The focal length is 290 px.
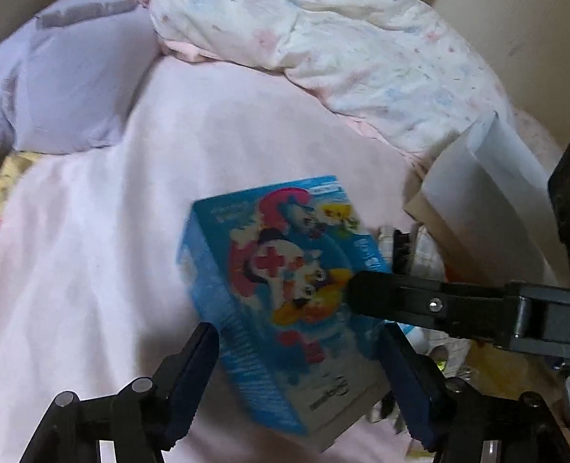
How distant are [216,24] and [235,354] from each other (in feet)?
0.914

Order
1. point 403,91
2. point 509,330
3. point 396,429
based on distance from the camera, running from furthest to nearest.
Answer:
point 403,91 > point 396,429 > point 509,330

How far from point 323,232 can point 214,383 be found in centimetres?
9.6

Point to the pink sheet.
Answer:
[105, 255]

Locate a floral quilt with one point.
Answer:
(326,21)

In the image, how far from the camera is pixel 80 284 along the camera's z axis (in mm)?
134

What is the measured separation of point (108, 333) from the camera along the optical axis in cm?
12.7

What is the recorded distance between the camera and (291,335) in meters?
0.101

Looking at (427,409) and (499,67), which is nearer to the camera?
(427,409)

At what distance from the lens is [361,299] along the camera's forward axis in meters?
0.111

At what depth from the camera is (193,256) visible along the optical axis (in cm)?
12.3

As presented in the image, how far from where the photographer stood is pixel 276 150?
0.228 meters

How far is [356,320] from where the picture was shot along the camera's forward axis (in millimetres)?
113

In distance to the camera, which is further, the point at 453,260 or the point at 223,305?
the point at 453,260

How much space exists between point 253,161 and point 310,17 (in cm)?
20.1

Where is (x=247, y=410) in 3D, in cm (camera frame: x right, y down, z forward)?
(-2.1, 9.4, 13.1)

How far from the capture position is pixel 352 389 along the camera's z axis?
3.92 inches

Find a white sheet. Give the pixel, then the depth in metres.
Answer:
[490,189], 0.166 metres

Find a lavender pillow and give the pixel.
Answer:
(64, 86)

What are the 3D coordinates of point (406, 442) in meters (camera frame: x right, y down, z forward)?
(0.082, 0.142, 0.145)

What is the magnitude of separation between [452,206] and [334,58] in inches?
7.26
